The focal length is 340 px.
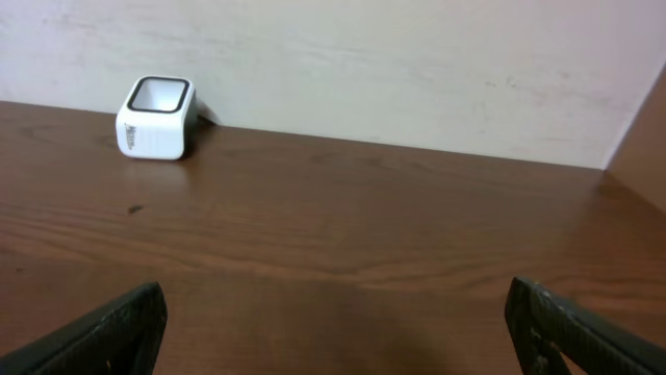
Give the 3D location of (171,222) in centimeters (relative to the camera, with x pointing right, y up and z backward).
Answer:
(-17.5, -4.0, -37.1)

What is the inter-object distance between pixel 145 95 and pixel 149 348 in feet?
1.607

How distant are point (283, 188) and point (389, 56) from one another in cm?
28.1

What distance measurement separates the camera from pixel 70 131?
524mm

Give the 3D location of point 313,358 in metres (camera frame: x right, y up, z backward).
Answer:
(-0.012, -0.132, -0.257)

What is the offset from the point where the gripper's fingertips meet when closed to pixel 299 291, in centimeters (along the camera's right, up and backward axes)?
(-2.8, -6.2, -21.7)

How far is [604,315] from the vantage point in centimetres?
32.9

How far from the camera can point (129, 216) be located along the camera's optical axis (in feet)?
1.217

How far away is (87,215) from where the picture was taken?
1.194ft

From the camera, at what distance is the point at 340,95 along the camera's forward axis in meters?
0.582

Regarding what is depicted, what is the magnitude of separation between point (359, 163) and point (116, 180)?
0.343m

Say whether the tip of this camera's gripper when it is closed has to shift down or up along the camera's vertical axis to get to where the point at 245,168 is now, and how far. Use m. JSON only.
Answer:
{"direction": "up", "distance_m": 0.061}

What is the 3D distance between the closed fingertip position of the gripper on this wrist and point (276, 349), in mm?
193

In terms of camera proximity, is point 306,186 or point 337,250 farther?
point 306,186

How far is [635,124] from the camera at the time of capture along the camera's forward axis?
1.947ft

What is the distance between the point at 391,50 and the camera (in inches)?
21.43

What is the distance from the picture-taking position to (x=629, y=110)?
1.924 feet

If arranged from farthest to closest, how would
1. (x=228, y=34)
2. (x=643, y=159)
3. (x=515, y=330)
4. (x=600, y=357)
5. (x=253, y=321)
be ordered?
1. (x=643, y=159)
2. (x=228, y=34)
3. (x=253, y=321)
4. (x=515, y=330)
5. (x=600, y=357)

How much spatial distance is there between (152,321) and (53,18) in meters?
0.661

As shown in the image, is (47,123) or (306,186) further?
(47,123)

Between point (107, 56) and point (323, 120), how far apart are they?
0.374m

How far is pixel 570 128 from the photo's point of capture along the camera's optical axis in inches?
23.80

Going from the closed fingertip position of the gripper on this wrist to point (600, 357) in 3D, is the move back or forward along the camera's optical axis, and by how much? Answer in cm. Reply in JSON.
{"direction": "back", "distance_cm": 3.2}

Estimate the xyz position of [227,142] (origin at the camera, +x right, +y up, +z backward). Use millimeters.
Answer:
(-169, 72, -558)

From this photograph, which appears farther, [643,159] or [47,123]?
[643,159]

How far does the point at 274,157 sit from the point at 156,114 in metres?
0.174

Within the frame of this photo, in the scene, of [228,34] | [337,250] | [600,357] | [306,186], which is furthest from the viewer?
[228,34]
